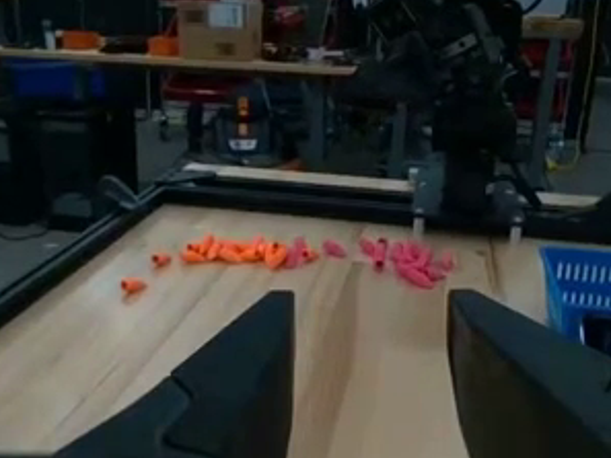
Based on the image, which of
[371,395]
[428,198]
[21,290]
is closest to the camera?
[371,395]

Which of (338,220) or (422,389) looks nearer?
(422,389)

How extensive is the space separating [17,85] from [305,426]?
10.483 feet

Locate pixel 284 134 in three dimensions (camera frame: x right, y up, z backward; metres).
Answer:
(-0.086, 0.400, -2.812)

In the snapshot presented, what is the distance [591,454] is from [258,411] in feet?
0.109

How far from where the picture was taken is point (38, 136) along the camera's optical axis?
2948 mm

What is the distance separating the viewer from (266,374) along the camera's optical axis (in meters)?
0.076

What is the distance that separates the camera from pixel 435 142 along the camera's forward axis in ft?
2.424

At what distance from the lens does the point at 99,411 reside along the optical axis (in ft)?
1.408

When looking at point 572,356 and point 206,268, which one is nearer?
point 572,356

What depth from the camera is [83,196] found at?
9.857 feet

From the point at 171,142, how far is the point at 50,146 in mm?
895

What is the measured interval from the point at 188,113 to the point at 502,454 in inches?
120.98

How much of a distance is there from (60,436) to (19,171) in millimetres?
2862

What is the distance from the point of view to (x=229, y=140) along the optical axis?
265.1 cm

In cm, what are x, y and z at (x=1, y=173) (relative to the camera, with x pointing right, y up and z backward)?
(-136.9, 25.1, -301.9)

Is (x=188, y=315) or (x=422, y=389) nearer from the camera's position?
(x=422, y=389)

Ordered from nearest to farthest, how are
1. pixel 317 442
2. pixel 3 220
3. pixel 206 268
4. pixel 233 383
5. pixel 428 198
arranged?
pixel 233 383 < pixel 317 442 < pixel 206 268 < pixel 428 198 < pixel 3 220

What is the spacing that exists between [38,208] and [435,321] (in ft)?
9.264

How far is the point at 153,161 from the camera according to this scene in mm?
3509

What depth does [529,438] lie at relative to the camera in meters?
0.076

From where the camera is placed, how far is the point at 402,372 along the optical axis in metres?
0.480

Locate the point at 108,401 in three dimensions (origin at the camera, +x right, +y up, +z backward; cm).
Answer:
(-12.9, -11.3, -44.1)
